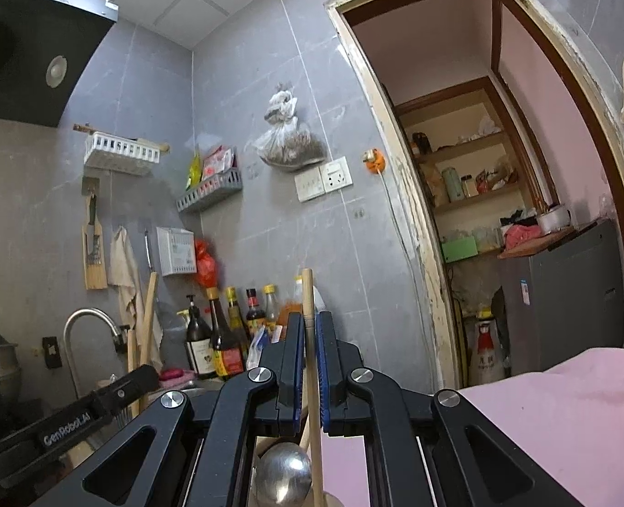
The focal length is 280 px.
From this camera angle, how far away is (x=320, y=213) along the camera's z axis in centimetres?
80.1

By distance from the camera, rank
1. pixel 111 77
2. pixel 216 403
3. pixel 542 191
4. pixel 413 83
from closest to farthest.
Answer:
1. pixel 216 403
2. pixel 111 77
3. pixel 542 191
4. pixel 413 83

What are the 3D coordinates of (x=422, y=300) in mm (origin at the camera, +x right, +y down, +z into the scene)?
(282, 121, 672)

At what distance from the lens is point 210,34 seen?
3.572 ft

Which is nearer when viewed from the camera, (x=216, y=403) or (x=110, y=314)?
(x=216, y=403)

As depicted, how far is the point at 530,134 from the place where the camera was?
1.279m

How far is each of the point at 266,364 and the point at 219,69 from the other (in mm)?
1348

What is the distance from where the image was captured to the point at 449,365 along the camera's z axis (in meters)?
0.635

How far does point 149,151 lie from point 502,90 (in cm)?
211.9

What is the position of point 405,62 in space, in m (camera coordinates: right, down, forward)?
(0.702, -1.407, 1.651)

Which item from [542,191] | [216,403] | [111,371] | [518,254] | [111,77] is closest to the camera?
[216,403]

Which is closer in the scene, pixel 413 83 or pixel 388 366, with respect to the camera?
pixel 388 366

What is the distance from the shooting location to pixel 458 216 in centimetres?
178.7

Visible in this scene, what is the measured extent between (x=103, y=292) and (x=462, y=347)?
1.791m

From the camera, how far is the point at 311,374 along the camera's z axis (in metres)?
0.112

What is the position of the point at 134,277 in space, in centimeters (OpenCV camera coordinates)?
(-51.1, 7.1, 69.6)

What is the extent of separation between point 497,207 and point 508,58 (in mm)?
1025

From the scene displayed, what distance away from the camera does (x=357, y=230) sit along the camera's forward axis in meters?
0.750

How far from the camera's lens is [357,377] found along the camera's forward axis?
0.262 feet

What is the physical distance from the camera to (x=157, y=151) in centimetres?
77.8

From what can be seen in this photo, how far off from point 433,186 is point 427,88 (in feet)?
2.496

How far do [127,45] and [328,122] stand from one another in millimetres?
1012

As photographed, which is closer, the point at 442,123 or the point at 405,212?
the point at 405,212
